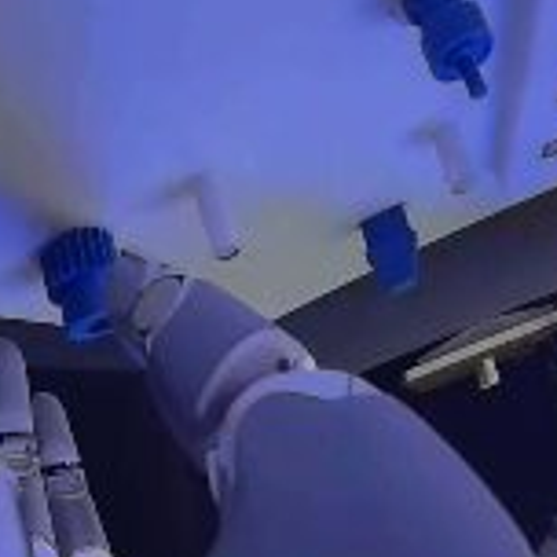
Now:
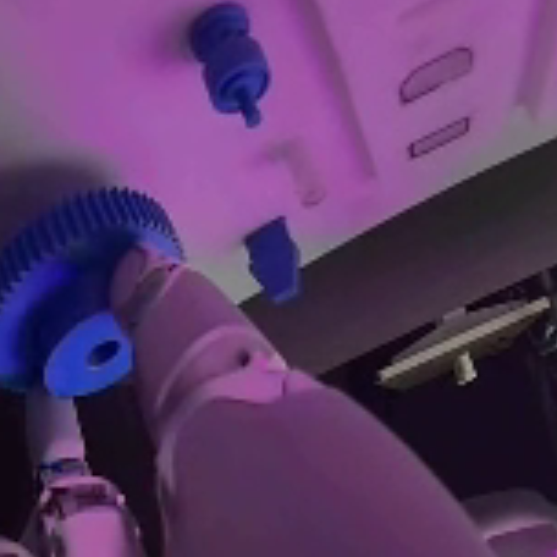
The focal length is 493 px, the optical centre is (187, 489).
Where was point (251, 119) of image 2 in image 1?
[474, 88]
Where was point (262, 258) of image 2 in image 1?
[379, 243]
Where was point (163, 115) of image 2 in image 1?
[347, 74]
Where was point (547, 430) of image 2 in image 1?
out of view
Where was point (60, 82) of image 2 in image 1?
[268, 9]
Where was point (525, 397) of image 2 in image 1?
[546, 404]
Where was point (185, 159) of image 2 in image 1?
[345, 129]
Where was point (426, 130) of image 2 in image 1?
out of view
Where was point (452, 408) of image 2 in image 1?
[475, 410]
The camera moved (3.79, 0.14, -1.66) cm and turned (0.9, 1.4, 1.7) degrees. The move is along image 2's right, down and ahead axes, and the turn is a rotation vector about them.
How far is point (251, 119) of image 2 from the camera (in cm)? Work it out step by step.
In image 1: (474, 88)
Lens distortion: too large to triangulate
Depth ≈ 9.3 cm
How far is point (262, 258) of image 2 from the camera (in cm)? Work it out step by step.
In image 1: (379, 243)
Lens distortion: too large to triangulate
Depth ≈ 19.0 cm
